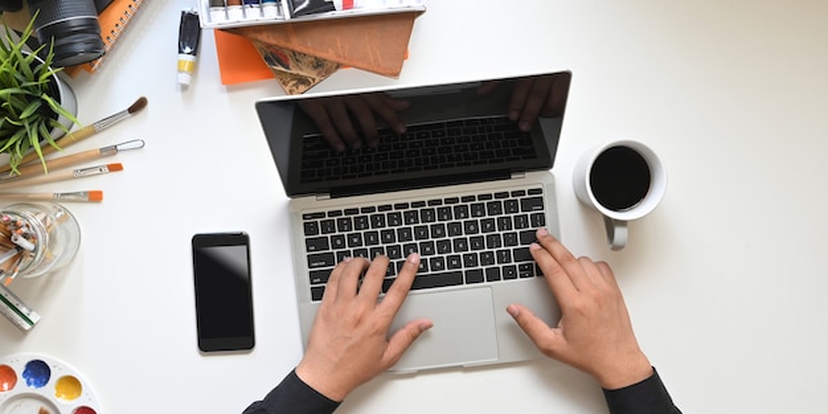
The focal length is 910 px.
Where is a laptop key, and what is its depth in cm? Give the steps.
Pixel: (438, 279)
Edge pixels: (412, 283), (462, 277)
Span in the image = sqrt((462 - 412)**2 + (283 - 277)**2) = 50 px
Real span ~ 5.6 cm
Depth = focal length * real span / span in the image = 910 * 5.6 / 50 = 101.9 cm
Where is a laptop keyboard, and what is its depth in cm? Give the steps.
Pixel: (435, 237)
Edge pixels: (306, 245), (544, 224)
Span in the image = sqrt((544 - 306)**2 + (245 - 224)**2) = 239 px
Real span ~ 26.6 cm
Depth = focal length * real span / span in the image = 910 * 26.6 / 239 = 101.3 cm
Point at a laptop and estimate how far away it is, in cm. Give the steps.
Pixel: (427, 207)
Edge pixels: (269, 98), (557, 307)
Span in the image = sqrt((557 - 269)**2 + (307 - 98)**2) = 356 px
Real span ~ 39.6 cm
Depth = focal length * real span / span in the image = 910 * 39.6 / 356 = 101.2 cm
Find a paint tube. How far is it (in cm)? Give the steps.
Pixel: (188, 45)
Edge pixels: (185, 83), (191, 11)
Span in the image = sqrt((191 - 185)**2 + (83 - 11)**2) = 72 px
Real span ~ 8.3 cm
Depth = focal length * real span / span in the image = 910 * 8.3 / 72 = 104.9 cm
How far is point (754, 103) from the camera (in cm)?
104.9
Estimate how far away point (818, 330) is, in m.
1.044
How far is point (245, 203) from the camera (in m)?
1.044
